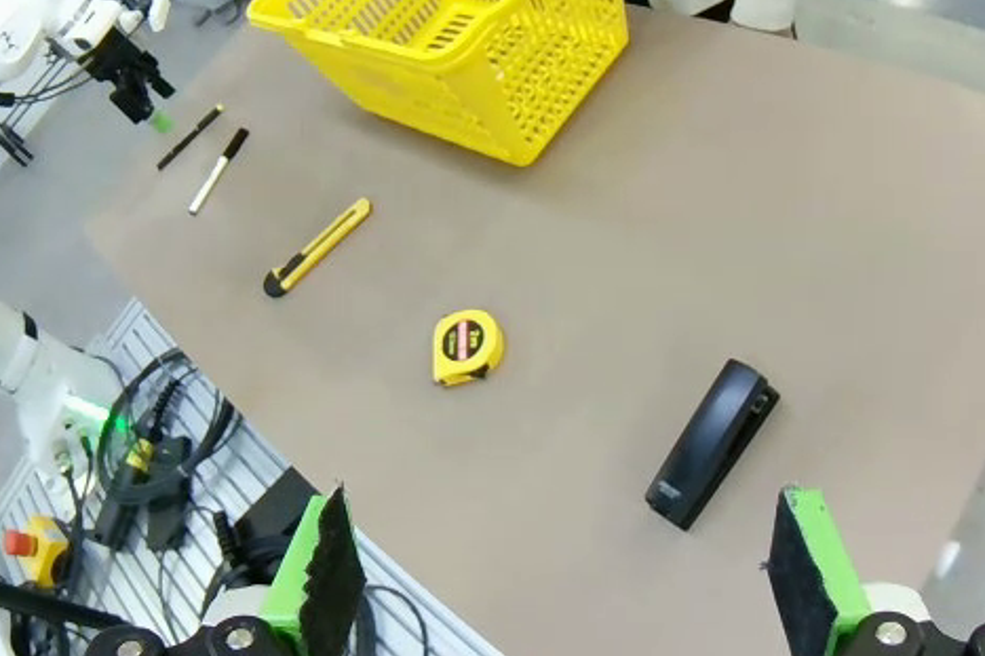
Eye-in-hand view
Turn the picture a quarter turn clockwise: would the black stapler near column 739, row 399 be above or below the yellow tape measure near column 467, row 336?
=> below
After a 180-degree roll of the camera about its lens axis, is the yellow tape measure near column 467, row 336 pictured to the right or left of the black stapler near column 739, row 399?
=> right
